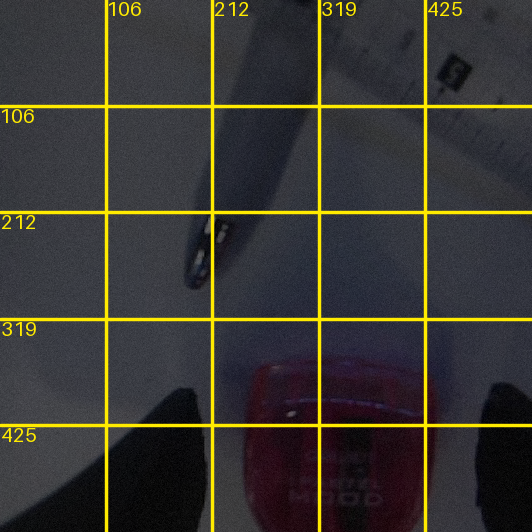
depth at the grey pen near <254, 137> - 109 mm.
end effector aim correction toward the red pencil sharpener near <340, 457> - Right: 1 mm, then down: 6 mm.
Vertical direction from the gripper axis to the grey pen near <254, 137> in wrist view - Up.
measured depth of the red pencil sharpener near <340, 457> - 115 mm.
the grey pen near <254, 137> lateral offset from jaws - Left: 14 mm.
